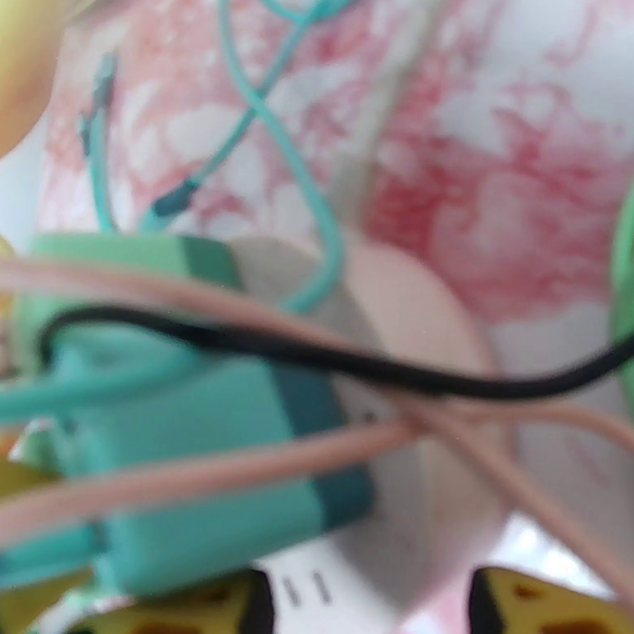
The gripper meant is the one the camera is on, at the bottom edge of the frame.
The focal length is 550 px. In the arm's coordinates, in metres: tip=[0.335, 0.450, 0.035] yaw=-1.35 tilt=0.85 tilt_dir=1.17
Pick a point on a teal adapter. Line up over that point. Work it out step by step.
Teal adapter: pixel (227, 403)
Going straight down, the gripper lands at: (402, 593)
Gap right in the picture ≈ -0.013 m
Gap up in the picture ≈ 0.038 m
Picture right, in the arm's axes = (cos(yaw), sin(yaw)) = (cos(-1.35), sin(-1.35)) = (0.219, -0.976)
Picture up, in the arm's axes = (-sin(yaw), cos(yaw)) = (0.976, 0.219)
Move = gap right × picture right + gap up × picture up = -0.013 × (0.219, -0.976) + 0.038 × (0.976, 0.219) = (0.034, 0.021) m
New position = tip + move = (0.335, 0.450) + (0.034, 0.021) = (0.369, 0.471) m
Distance to move = √(0.034² + 0.021²) = 0.040 m
Lined up before the move (within 0.02 m)? 0.040 ≥ 0.02, so no
